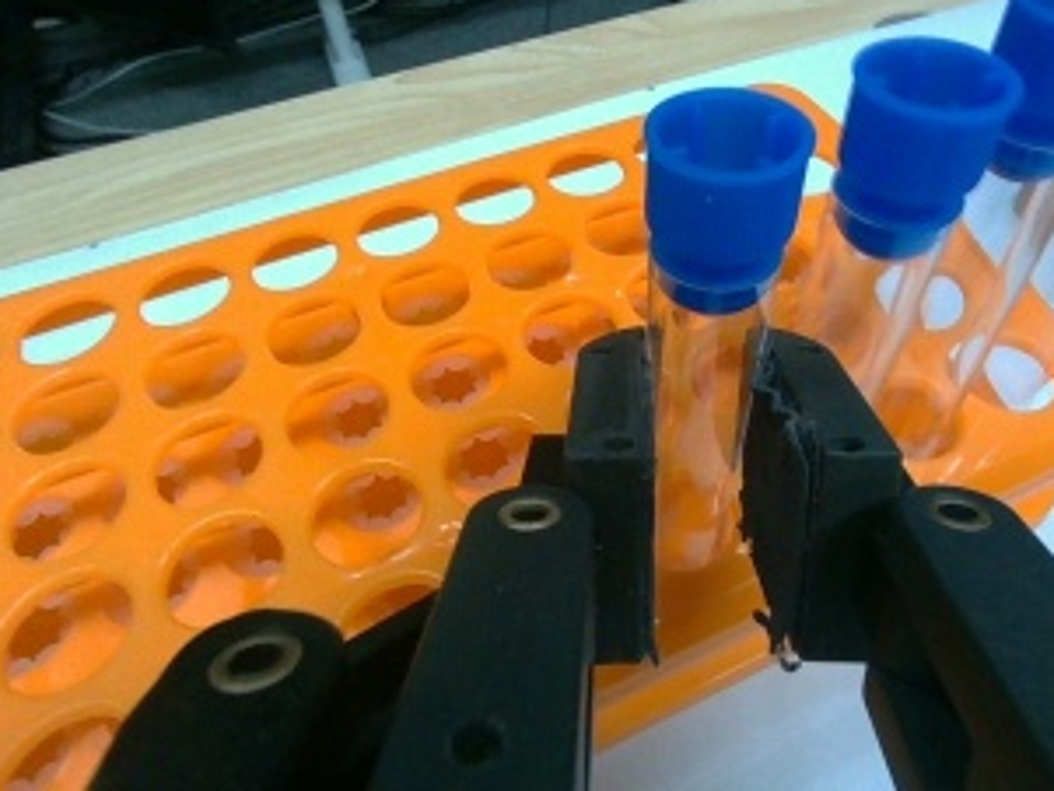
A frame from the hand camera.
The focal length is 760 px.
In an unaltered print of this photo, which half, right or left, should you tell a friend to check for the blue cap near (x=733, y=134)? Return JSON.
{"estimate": "right"}
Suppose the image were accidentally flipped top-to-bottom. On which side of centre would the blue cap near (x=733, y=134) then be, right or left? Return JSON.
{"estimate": "right"}
